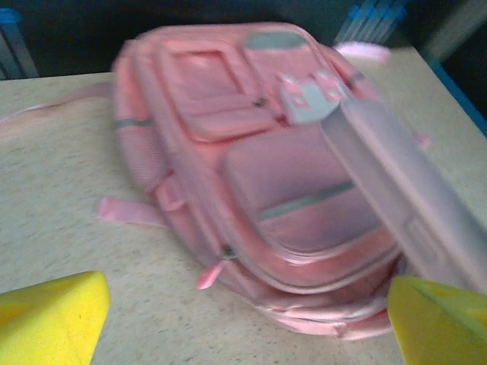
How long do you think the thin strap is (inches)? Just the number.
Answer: 2.8
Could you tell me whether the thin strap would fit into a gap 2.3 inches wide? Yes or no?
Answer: Yes
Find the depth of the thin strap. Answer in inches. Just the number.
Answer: 13.3
